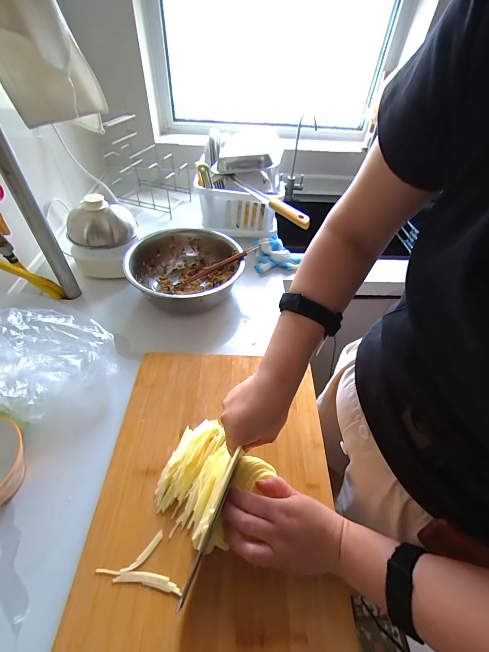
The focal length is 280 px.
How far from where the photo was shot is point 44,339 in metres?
0.441

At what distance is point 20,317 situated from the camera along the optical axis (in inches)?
17.80

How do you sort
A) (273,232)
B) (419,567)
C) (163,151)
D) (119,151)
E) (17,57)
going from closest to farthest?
(419,567), (17,57), (273,232), (119,151), (163,151)

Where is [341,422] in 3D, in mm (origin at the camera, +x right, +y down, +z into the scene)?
(140, 139, 406)

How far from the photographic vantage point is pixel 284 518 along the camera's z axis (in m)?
0.316

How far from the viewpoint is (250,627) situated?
0.304m

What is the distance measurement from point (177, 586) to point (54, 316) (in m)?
0.438

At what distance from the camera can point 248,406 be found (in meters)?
0.343

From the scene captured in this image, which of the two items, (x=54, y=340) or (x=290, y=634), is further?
(x=54, y=340)

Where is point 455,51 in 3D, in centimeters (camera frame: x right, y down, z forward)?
(13.7, -17.9, 18.4)

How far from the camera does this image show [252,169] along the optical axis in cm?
76.2

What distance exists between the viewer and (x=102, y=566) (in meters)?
0.330

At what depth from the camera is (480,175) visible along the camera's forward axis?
7.98 inches

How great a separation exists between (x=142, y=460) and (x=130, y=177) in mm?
985

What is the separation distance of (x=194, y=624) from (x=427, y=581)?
241 millimetres

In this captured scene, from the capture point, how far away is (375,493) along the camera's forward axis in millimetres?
352

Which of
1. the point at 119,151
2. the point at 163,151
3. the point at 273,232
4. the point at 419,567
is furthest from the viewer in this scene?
the point at 163,151

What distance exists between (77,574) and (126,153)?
1116mm

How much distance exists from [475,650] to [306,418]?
284mm

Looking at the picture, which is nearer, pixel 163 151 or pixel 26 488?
pixel 26 488

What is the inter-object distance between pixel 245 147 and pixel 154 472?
1189 mm

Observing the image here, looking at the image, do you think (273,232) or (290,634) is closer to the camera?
(290,634)

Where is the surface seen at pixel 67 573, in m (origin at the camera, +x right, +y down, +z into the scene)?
(-0.229, 0.320, 0.364)
